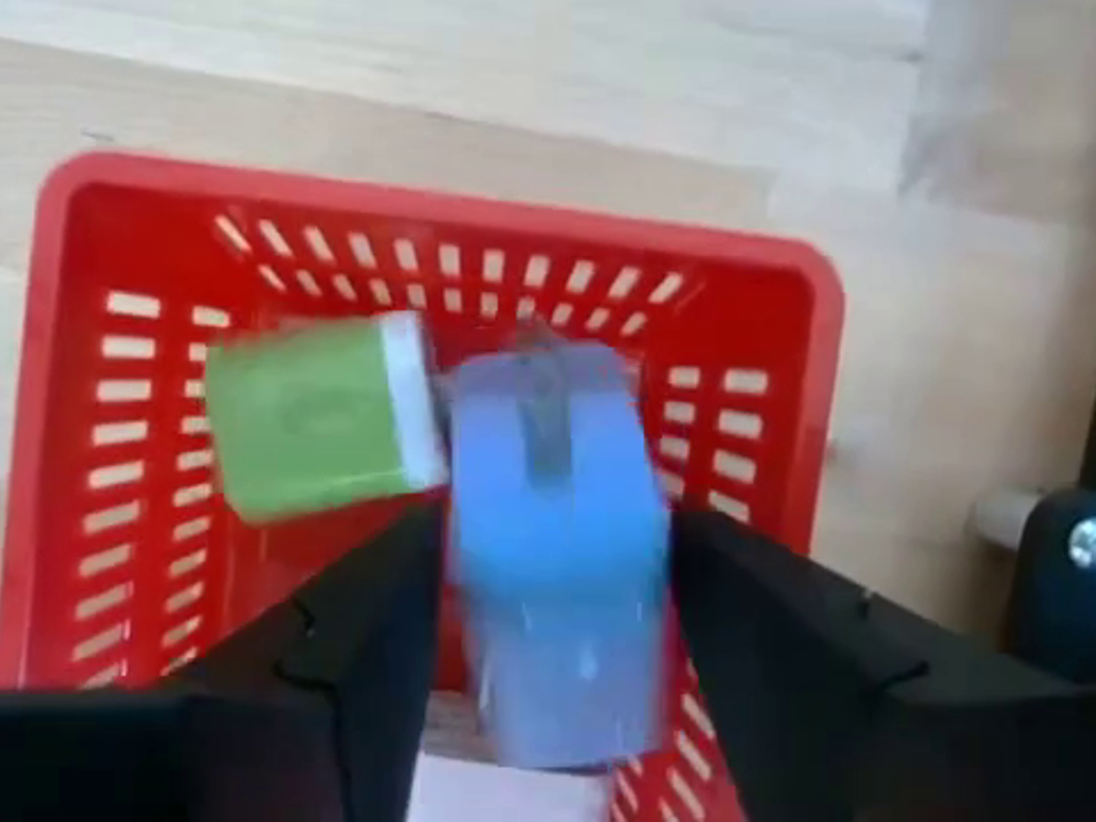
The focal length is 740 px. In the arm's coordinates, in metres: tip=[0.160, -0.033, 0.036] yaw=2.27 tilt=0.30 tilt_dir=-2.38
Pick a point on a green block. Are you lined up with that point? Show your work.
Green block: pixel (316, 416)
Going straight down, the gripper lands at: (568, 534)
Gap right in the picture ≈ -0.040 m
Gap up in the picture ≈ 0.016 m
Picture right, in the arm's axes = (cos(yaw), sin(yaw)) = (cos(2.27), sin(2.27)) = (-0.644, 0.765)
Picture up, in the arm's axes = (-sin(yaw), cos(yaw)) = (-0.765, -0.644)
Move = gap right · picture right + gap up · picture up = -0.040 · (-0.644, 0.765) + 0.016 · (-0.765, -0.644) = (0.014, -0.041) m
Target = tip + move = (0.160, -0.033) + (0.014, -0.041) = (0.174, -0.074) m
Length of the move = √(0.014² + (-0.041)²) = 0.043 m
Lined up (within 0.02 m)? 0.043 ≥ 0.02, so no
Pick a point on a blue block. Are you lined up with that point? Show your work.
Blue block: pixel (553, 503)
Going straight down, the gripper lands at: (568, 534)
Gap right in the picture ≈ -0.003 m
Gap up in the picture ≈ 0.005 m
Picture right, in the arm's axes = (cos(yaw), sin(yaw)) = (cos(2.27), sin(2.27)) = (-0.644, 0.765)
Picture up, in the arm's axes = (-sin(yaw), cos(yaw)) = (-0.765, -0.644)
Move = gap right · picture right + gap up · picture up = -0.003 · (-0.644, 0.765) + 0.005 · (-0.765, -0.644) = (-0.002, -0.006) m
Target = tip + move = (0.160, -0.033) + (-0.002, -0.006) = (0.158, -0.039) m
Length of the move = √((-0.002)² + (-0.006)²) = 0.006 m
Lined up (within 0.02 m)? 0.006 < 0.02, so yes
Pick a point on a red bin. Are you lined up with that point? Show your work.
Red bin: pixel (110, 343)
Going straight down, the gripper lands at: (568, 534)
Gap right in the picture ≈ -0.071 m
Gap up in the picture ≈ 0.027 m
Picture right, in the arm's axes = (cos(yaw), sin(yaw)) = (cos(2.27), sin(2.27)) = (-0.644, 0.765)
Picture up, in the arm's axes = (-sin(yaw), cos(yaw)) = (-0.765, -0.644)
Move = gap right · picture right + gap up · picture up = -0.071 · (-0.644, 0.765) + 0.027 · (-0.765, -0.644) = (0.025, -0.072) m
Target = tip + move = (0.160, -0.033) + (0.025, -0.072) = (0.185, -0.105) m
Length of the move = √(0.025² + (-0.072)²) = 0.076 m
Lined up (within 0.02 m)? 0.076 ≥ 0.02, so no
